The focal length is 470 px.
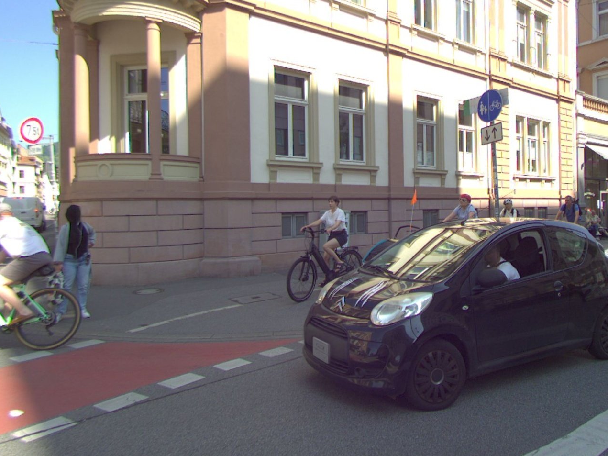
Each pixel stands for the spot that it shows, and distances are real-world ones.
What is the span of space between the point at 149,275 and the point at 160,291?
843 millimetres

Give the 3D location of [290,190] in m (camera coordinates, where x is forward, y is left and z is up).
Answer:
(11.39, 0.30, 0.86)

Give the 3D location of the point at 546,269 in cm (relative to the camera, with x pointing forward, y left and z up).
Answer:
(450, -240, -40)

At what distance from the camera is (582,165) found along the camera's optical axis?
1963 centimetres

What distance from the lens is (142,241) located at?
9.85 meters

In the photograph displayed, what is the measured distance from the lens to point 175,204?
10.1 metres

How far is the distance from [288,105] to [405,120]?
13.1 feet

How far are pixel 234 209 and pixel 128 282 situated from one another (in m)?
2.49

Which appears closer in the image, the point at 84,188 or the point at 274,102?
the point at 84,188

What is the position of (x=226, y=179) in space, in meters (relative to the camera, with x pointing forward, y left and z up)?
(10.50, 1.67, 1.02)

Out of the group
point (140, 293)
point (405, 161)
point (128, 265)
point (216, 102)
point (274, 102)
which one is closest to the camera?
point (140, 293)

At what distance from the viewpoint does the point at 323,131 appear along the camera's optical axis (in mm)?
11978

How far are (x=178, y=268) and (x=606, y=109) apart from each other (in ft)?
69.9

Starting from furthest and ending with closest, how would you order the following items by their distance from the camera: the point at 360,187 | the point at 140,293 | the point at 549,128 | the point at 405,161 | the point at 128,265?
the point at 549,128, the point at 405,161, the point at 360,187, the point at 128,265, the point at 140,293

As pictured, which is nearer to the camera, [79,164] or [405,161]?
[79,164]

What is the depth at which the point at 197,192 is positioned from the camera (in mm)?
10447

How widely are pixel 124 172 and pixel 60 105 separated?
311cm

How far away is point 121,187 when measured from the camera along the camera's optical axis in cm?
979

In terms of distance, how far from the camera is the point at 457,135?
14930 millimetres

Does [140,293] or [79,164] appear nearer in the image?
[140,293]

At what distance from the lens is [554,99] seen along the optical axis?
18448 millimetres

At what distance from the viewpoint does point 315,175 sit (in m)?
11.8

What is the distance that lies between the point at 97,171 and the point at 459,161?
1057 centimetres
